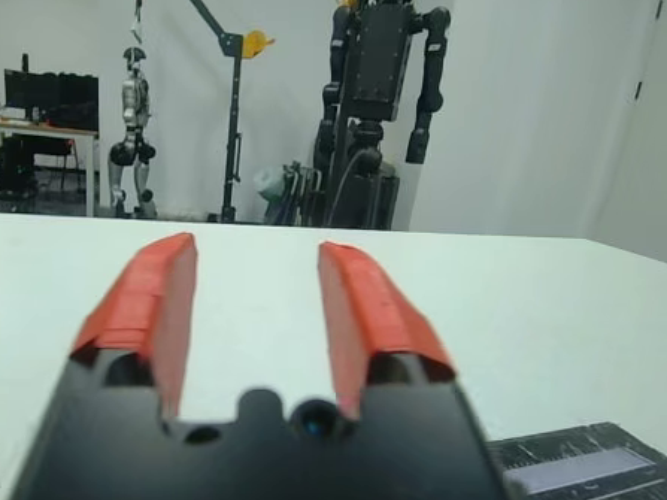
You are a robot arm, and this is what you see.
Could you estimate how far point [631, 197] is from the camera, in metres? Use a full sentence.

Point [631, 197] has a depth from the camera of 2.729 m.

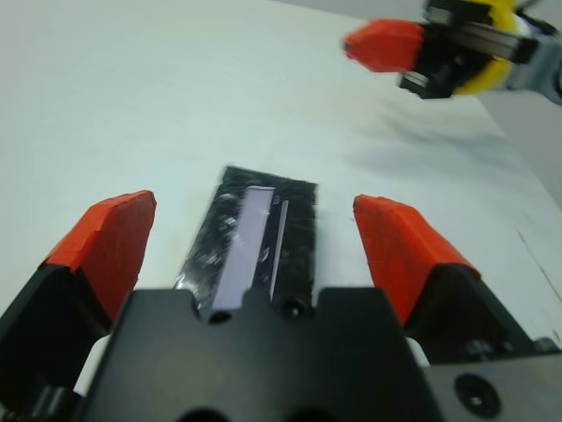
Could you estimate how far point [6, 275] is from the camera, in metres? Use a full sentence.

Point [6, 275] has a depth from the camera of 0.135 m.

